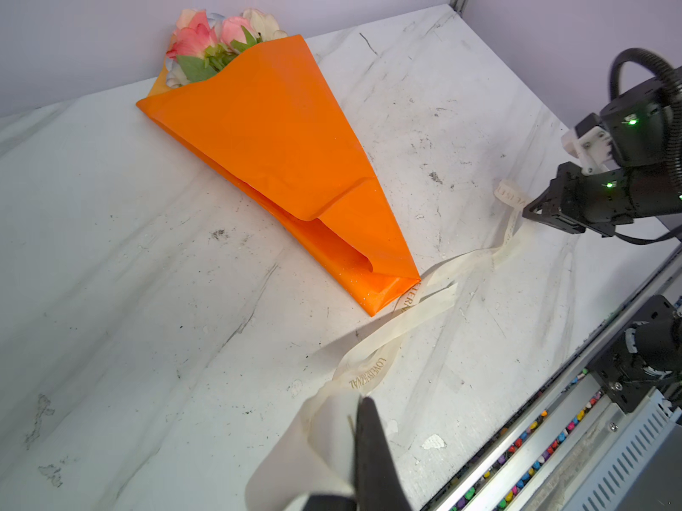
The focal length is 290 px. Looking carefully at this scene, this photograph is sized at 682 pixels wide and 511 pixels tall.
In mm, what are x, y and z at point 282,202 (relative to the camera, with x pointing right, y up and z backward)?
(-70, 60, -355)

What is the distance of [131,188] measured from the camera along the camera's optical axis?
426mm

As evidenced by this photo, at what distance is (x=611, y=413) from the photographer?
365 millimetres

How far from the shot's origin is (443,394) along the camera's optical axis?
359 mm

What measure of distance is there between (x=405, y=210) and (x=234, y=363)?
313 mm

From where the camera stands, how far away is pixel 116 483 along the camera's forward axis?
307 mm

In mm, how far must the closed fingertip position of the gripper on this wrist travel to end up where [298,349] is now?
283

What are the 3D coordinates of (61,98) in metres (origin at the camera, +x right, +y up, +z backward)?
(-0.432, 0.230, -0.476)

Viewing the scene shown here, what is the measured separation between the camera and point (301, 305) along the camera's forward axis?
1.265 ft

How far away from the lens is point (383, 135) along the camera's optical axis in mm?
509

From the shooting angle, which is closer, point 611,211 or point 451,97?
point 611,211

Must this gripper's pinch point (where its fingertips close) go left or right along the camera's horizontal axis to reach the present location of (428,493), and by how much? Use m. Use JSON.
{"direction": "right", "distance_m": 0.093}

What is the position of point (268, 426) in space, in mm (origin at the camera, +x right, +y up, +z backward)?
(-81, -180, -334)

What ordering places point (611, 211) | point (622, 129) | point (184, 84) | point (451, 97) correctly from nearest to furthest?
point (622, 129)
point (611, 211)
point (184, 84)
point (451, 97)

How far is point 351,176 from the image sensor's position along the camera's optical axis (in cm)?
41.6

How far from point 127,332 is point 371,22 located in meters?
0.704

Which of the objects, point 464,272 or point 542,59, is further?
point 542,59

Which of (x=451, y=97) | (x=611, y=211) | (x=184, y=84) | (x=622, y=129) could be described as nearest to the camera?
(x=622, y=129)

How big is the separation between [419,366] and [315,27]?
632mm

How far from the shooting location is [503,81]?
0.604m

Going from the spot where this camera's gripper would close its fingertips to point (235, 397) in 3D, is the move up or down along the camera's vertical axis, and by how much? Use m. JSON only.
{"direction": "down", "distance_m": 0.102}

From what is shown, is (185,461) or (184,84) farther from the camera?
(184,84)

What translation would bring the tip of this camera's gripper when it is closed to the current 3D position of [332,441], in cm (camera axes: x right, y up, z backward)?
(-0.8, 0.4, 1.8)

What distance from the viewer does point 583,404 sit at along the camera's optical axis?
369 mm

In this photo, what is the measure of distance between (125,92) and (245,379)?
1.538 feet

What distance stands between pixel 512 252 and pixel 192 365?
1.556ft

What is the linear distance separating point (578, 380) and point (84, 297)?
654 mm
